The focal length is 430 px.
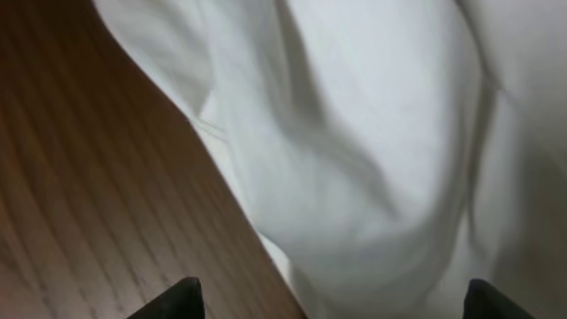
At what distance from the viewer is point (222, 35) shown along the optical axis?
9.8 cm

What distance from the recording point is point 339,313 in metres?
0.137

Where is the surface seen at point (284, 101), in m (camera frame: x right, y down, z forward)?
(0.001, -0.013, 0.099)

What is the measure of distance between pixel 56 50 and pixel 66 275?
83 mm

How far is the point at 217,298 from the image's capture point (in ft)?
0.470

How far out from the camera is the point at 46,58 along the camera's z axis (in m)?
0.170

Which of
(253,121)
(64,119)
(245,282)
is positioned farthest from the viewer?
(64,119)

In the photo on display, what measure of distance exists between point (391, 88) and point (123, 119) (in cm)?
10.3

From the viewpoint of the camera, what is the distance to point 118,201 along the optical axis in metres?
0.154

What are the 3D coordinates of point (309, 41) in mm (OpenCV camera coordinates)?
(7, -30, 109)

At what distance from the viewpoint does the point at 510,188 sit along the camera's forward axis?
141 millimetres

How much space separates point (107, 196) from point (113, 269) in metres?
0.025

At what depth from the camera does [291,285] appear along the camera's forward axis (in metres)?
0.141

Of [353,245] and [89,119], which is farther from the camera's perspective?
[89,119]

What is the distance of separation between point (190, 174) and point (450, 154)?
9.2 centimetres

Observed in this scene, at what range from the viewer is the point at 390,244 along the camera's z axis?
0.096 meters

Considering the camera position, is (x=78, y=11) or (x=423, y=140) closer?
(x=423, y=140)

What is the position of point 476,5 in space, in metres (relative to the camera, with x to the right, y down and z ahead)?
(0.075, -0.060, 0.158)

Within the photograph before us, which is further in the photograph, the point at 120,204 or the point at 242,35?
the point at 120,204

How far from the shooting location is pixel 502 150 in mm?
144

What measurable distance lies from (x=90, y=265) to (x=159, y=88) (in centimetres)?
6.5

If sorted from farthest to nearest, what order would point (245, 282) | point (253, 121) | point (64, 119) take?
point (64, 119) > point (245, 282) > point (253, 121)

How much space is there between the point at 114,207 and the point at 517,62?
0.506ft
